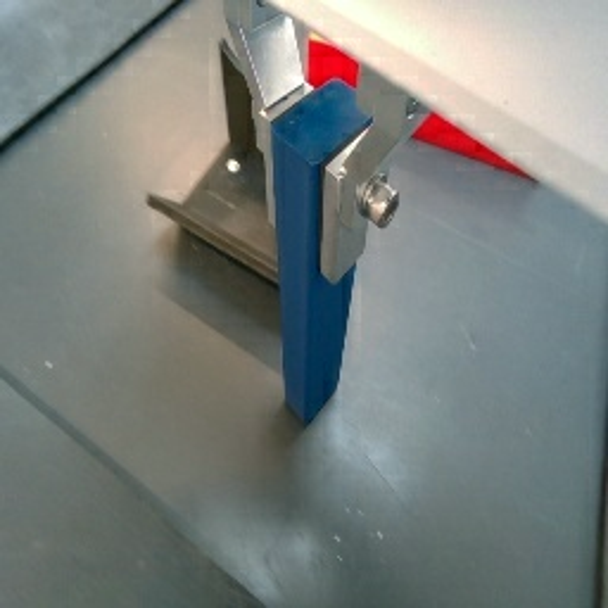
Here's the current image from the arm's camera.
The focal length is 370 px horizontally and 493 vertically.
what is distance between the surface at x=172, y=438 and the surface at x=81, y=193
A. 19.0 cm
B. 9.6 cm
A
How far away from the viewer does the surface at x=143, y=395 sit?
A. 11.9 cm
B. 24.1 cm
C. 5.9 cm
B
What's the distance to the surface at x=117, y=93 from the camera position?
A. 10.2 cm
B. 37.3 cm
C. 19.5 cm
B
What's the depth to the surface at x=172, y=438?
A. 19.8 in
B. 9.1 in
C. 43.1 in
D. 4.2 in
B
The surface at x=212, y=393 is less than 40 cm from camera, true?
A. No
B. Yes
B
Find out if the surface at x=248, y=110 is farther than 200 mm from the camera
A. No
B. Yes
B
